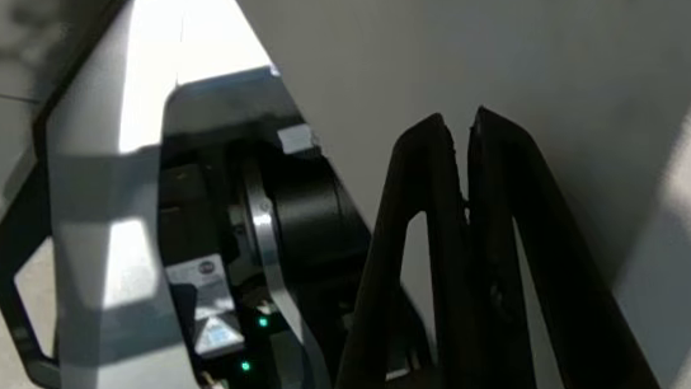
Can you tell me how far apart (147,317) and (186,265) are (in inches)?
2.09

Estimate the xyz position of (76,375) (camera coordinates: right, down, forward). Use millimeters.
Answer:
(-231, 155, 719)

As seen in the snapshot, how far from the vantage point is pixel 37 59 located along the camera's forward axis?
2.711 feet

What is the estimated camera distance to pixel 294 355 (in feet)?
2.63

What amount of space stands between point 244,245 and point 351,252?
0.09 m

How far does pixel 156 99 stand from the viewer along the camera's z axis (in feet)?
2.01

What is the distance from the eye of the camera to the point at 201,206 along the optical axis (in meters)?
0.69

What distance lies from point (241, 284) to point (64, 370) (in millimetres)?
168

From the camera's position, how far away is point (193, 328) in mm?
742

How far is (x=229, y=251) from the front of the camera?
732mm

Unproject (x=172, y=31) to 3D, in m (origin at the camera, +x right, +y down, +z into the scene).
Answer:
(-0.124, -0.116, 0.593)

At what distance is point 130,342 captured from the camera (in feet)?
2.31

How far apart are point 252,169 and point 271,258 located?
85 mm

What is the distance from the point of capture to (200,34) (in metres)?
0.60

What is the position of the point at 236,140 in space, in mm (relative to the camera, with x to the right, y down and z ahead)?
(-90, -44, 687)

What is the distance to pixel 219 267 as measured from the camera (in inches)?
28.73
